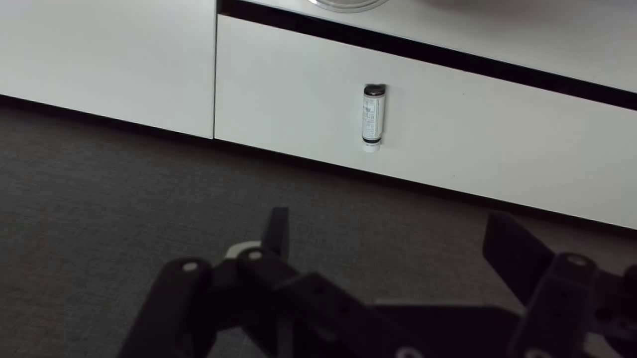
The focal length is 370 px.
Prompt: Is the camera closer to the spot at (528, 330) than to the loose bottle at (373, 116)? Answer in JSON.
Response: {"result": true}

